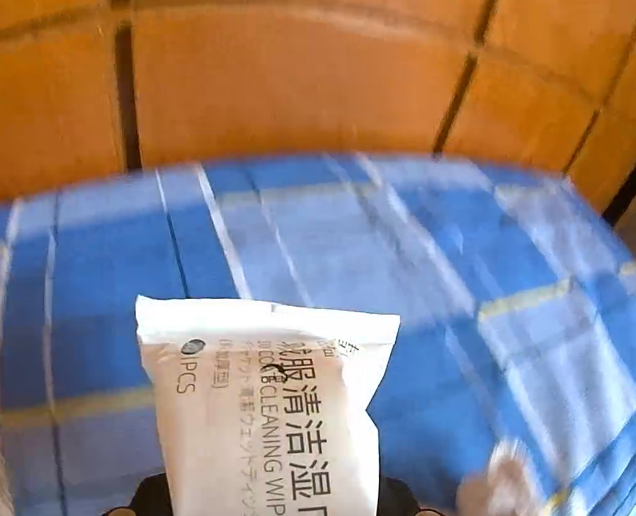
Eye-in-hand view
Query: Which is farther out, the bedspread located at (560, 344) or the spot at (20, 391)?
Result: It's the bedspread located at (560, 344).
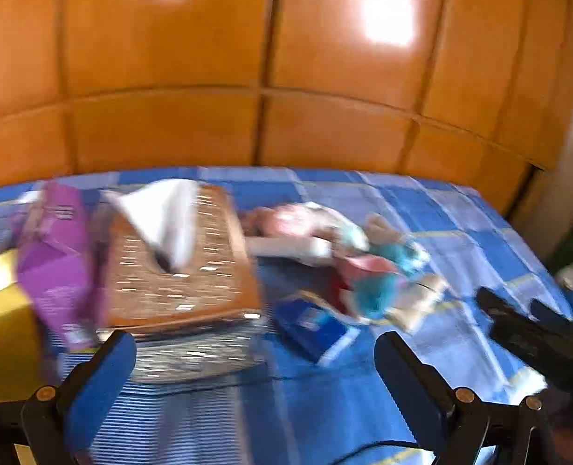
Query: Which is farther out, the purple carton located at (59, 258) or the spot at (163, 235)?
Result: It's the spot at (163, 235).
